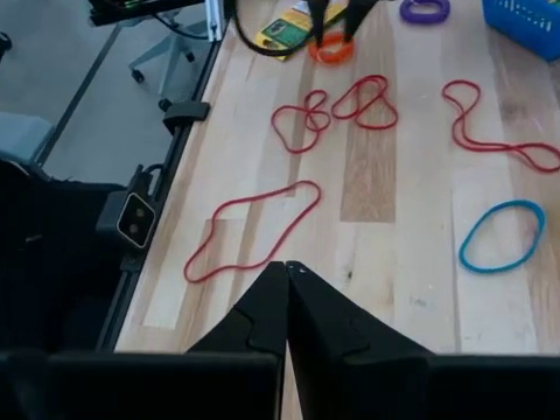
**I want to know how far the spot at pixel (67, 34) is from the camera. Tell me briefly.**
2.63 meters or so.

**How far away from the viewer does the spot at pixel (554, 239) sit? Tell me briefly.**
I'd say 0.29 meters.

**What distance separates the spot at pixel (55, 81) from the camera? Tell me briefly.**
2.32 meters or so.

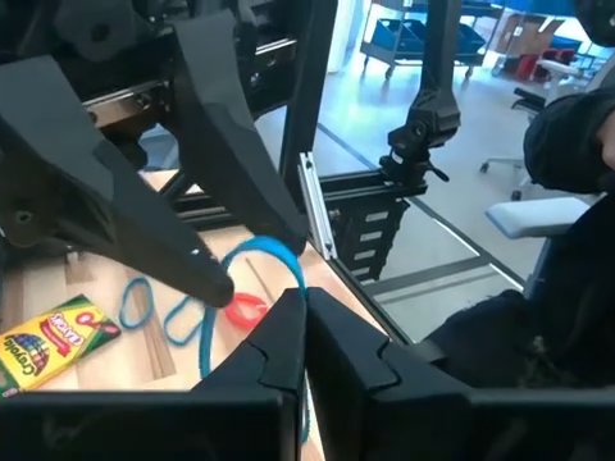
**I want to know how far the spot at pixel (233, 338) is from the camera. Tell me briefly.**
0.44 meters or so.

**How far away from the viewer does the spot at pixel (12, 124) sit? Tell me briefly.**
I'd say 0.09 meters.

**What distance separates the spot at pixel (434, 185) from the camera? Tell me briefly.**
2.80 meters or so.

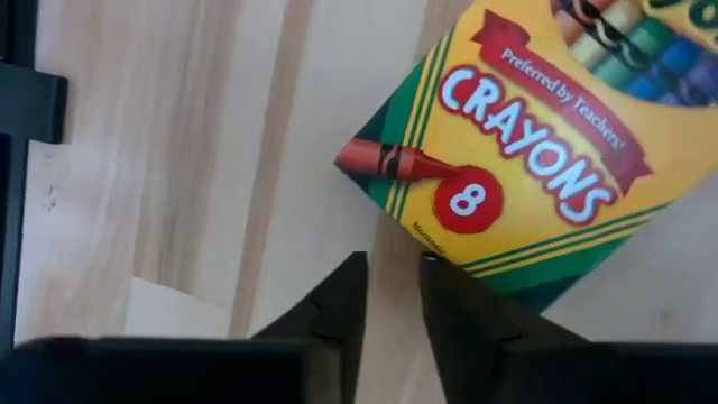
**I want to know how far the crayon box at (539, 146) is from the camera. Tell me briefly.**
0.08 meters or so.

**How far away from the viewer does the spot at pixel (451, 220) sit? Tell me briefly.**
I'd say 0.09 meters.

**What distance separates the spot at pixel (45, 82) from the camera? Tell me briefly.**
0.13 meters or so.

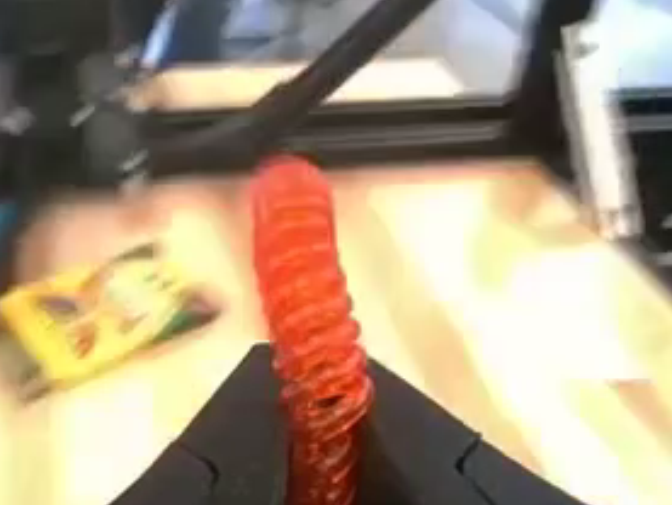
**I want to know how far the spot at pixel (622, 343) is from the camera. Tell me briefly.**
0.46 meters or so.

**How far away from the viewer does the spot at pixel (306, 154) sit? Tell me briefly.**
I'd say 0.58 meters.

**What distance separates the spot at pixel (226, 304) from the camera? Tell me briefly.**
0.44 meters or so.

